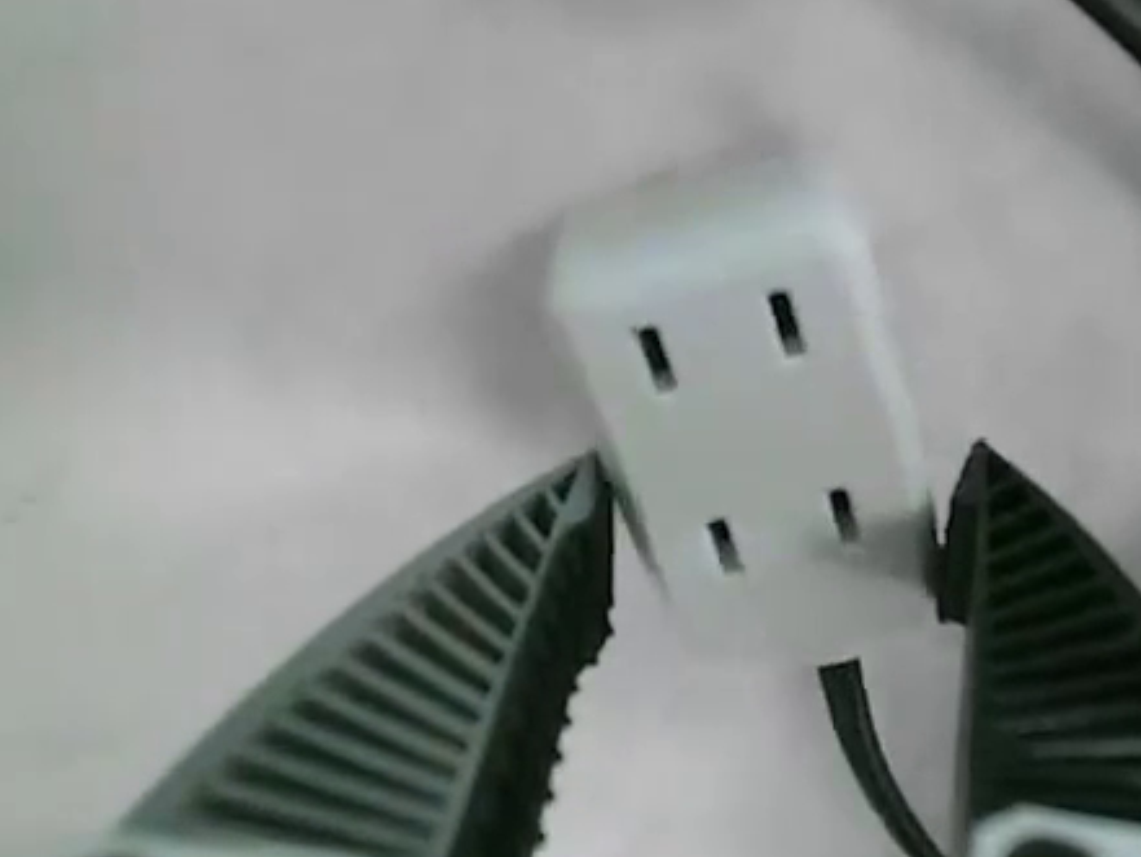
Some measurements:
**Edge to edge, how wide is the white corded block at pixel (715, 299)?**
3.0 cm

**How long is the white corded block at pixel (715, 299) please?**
5.4 cm

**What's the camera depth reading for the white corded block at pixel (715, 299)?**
11.0 cm

